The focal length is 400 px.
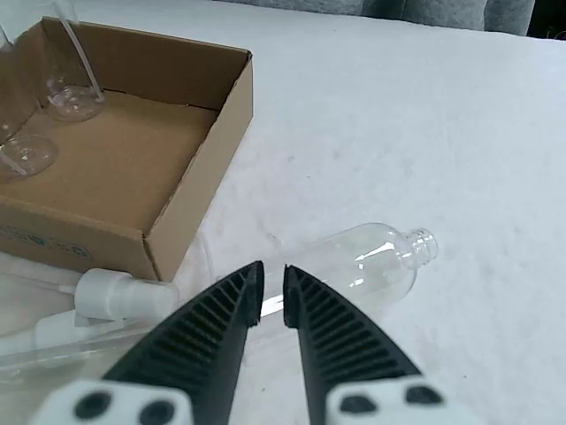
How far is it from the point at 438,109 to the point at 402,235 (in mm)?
136

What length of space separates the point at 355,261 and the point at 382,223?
3.4 centimetres

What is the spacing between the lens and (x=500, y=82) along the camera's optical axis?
35.2 cm

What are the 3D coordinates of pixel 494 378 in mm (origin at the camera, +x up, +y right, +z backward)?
(-81, 100, -196)

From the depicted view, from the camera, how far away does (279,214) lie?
9.75 inches

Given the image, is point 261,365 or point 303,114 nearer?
point 261,365

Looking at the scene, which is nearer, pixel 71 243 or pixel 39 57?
pixel 71 243

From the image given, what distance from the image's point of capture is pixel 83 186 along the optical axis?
0.820 ft

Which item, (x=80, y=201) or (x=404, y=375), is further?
(x=80, y=201)

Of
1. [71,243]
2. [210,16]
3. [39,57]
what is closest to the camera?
[71,243]

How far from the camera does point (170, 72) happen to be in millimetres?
279

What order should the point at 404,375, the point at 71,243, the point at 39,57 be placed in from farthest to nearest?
the point at 39,57
the point at 71,243
the point at 404,375

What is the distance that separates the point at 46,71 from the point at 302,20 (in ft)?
0.78

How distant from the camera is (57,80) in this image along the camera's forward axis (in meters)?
0.29

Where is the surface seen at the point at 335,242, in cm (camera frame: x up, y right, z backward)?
(-1.8, 2.6, -23.6)

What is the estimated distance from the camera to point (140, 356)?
87 millimetres

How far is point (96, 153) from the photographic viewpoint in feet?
0.88

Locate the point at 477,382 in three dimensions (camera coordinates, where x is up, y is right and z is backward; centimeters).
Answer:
(-8.2, 9.0, -19.5)

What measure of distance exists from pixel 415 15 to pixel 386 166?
222mm

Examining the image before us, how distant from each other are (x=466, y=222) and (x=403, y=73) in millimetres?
161

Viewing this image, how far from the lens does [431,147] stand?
294 mm

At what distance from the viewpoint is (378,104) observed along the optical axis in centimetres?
32.1

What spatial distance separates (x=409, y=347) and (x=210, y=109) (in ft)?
0.70
